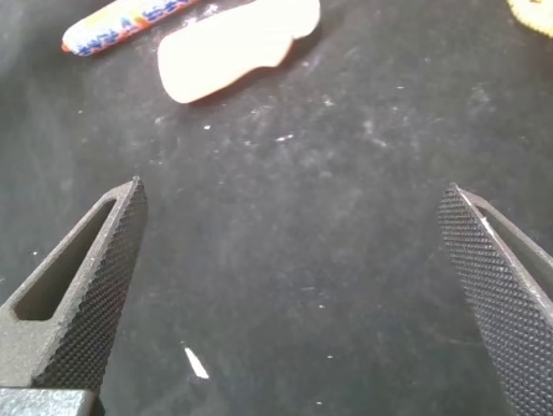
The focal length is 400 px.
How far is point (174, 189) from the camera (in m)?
0.283
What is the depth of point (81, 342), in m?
0.089
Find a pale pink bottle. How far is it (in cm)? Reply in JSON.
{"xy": [228, 44], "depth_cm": 27.7}
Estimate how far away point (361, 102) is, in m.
0.251
